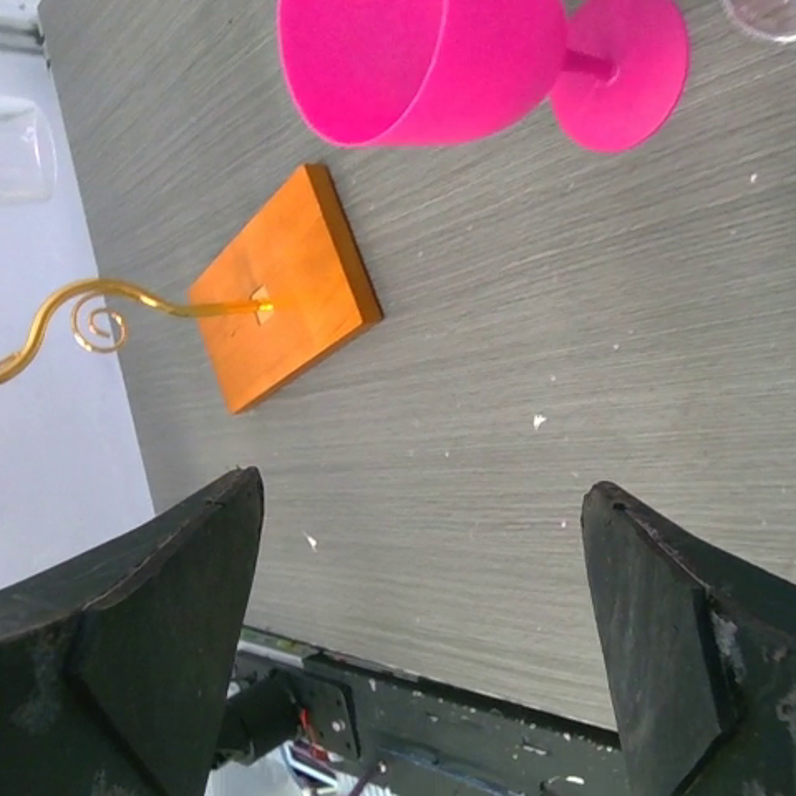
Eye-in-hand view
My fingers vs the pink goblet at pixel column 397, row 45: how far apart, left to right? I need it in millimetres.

Left 11 mm

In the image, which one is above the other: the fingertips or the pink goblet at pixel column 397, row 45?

The pink goblet at pixel column 397, row 45

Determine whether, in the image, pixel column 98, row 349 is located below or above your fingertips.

Above

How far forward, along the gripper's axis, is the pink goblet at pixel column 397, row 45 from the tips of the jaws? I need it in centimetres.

Approx. 19.0 cm

